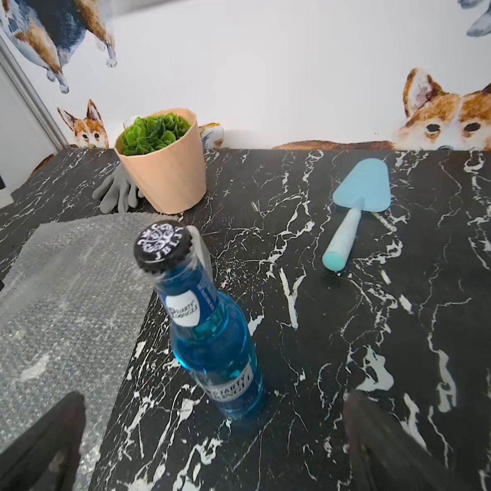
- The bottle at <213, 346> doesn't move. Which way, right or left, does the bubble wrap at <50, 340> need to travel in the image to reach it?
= right
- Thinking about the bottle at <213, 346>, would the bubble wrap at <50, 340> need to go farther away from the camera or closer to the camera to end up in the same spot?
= closer
